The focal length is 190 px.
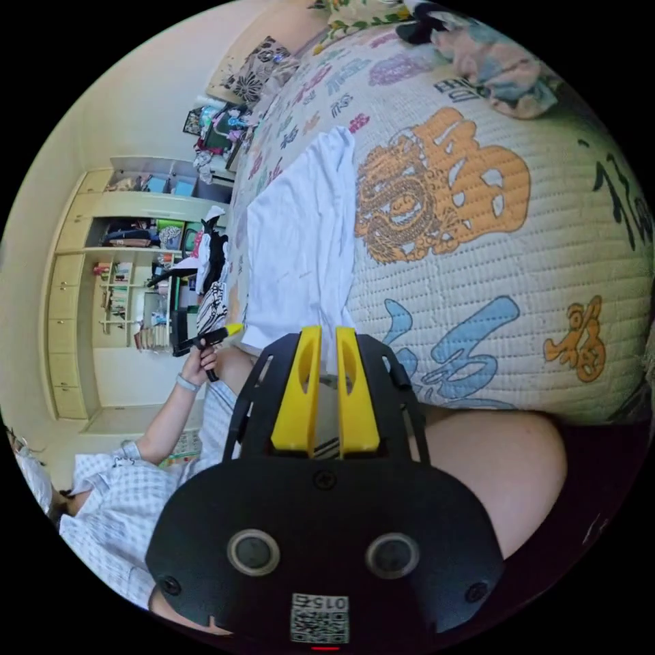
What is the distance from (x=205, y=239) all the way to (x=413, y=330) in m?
0.86

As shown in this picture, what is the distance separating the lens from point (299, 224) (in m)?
0.24

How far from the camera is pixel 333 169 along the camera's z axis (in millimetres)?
194

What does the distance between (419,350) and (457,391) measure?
0.138ft

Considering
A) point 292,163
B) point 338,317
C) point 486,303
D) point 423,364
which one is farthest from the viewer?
point 292,163

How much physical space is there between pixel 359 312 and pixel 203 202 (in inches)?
112.05

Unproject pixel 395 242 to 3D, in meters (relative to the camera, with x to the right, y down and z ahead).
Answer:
(0.056, -0.078, 0.145)

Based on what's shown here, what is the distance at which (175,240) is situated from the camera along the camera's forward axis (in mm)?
1674

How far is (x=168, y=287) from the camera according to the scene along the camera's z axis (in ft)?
5.69

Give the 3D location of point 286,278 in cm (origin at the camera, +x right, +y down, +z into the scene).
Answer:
(-6.2, -8.3, 26.8)

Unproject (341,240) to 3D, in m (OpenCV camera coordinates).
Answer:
(0.013, -0.100, 0.189)

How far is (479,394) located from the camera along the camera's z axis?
4.00 inches

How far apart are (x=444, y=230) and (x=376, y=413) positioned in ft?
0.43

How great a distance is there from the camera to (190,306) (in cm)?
203.8

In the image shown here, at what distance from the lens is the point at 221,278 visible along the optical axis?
0.71 m

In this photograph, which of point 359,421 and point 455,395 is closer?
point 359,421

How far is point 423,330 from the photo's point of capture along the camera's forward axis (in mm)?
130

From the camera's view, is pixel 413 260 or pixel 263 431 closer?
pixel 263 431

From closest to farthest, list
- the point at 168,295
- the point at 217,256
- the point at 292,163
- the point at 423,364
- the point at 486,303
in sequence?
the point at 486,303 → the point at 423,364 → the point at 292,163 → the point at 217,256 → the point at 168,295

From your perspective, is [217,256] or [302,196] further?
[217,256]

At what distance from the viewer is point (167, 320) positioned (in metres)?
1.71

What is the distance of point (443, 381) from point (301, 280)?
199 mm

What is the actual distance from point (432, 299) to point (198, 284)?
910mm
